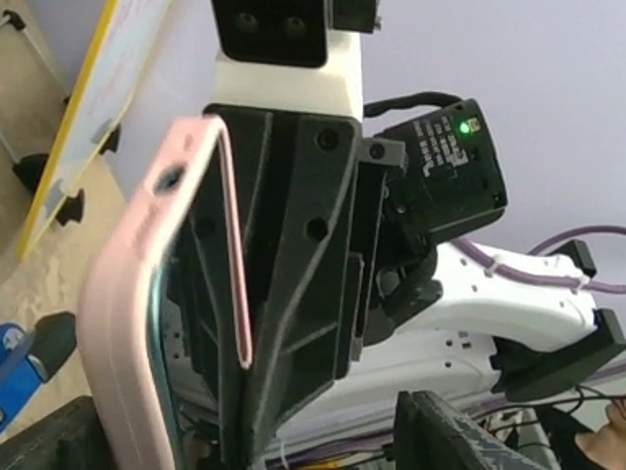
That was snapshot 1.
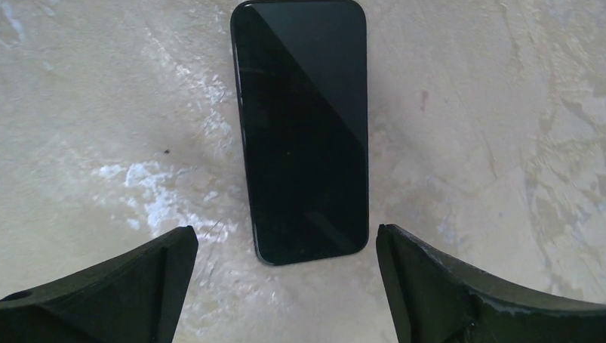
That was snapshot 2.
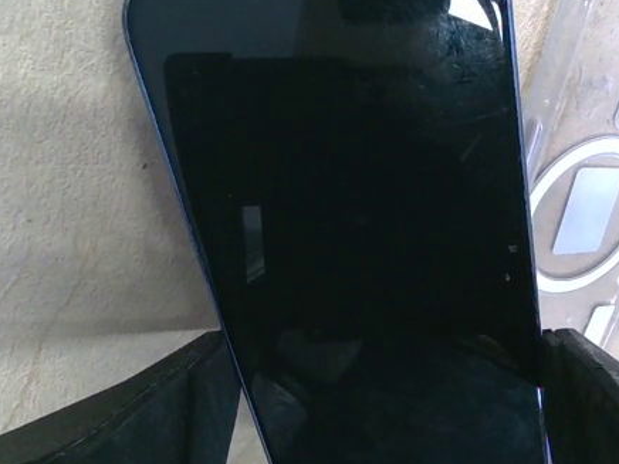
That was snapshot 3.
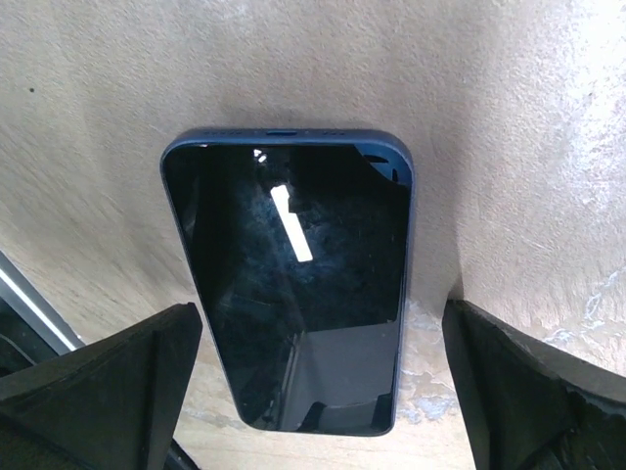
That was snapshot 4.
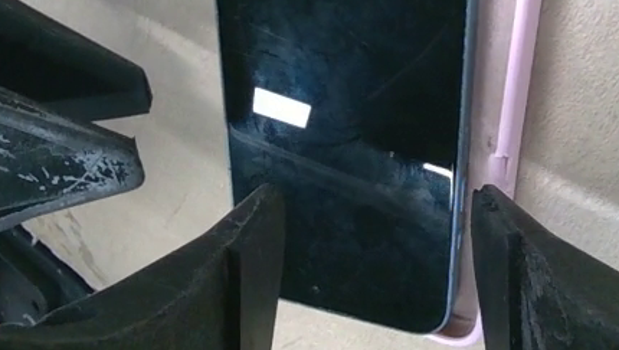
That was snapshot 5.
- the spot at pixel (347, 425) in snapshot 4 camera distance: 19.0cm
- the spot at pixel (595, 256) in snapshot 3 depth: 19.4cm
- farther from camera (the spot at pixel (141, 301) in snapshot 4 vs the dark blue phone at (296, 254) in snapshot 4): the spot at pixel (141, 301) in snapshot 4
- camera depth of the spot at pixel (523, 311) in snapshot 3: 13.0cm
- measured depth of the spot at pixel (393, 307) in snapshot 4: 14.1cm
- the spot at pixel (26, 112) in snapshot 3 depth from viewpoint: 12.7cm
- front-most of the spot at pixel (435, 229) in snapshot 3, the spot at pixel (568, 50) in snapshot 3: the spot at pixel (435, 229) in snapshot 3
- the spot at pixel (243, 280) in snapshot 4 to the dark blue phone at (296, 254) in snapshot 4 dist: 2.3cm
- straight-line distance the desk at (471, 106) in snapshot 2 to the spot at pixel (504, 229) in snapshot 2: 9.6cm
